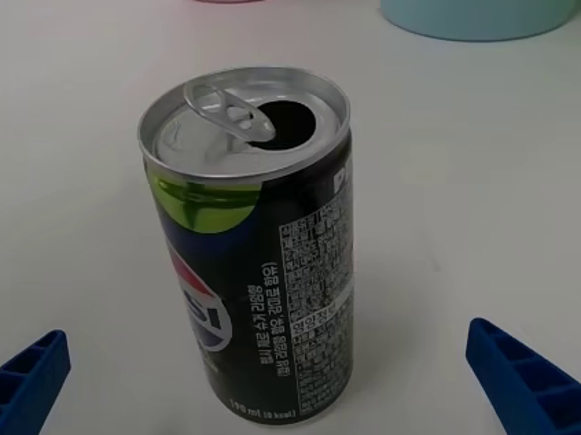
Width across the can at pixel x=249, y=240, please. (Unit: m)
about 0.050m
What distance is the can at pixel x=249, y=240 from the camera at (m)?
about 0.124m
